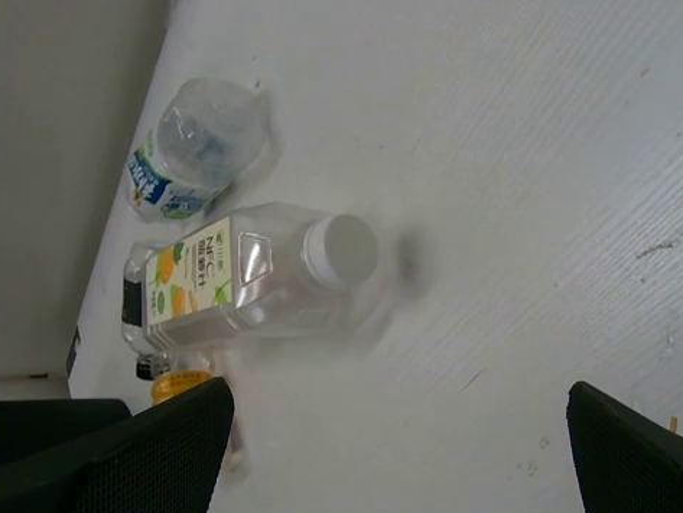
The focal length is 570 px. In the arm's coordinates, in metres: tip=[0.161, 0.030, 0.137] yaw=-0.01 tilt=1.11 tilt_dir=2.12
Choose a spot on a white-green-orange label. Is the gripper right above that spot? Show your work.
White-green-orange label: at (189, 273)
Going straight down, the gripper lands at: (629, 368)
Offset right in the picture ≈ -0.257 m
Offset up in the picture ≈ 0.047 m
Picture right, in the arm's axes = (cos(yaw), sin(yaw)) = (cos(-0.01), sin(-0.01)) = (1.000, -0.010)
Picture up, in the arm's axes = (-sin(yaw), cos(yaw)) = (0.010, 1.000)
Move = offset right · picture right + offset up · picture up = -0.257 · (1.000, -0.010) + 0.047 · (0.010, 1.000) = (-0.257, 0.050) m
Target = tip + move = (0.161, 0.030) + (-0.257, 0.050) = (-0.096, 0.080) m
Length of the move = √((-0.257)² + 0.050²) = 0.262 m
Lined up (within 0.02 m)? 0.262 ≥ 0.02, so no
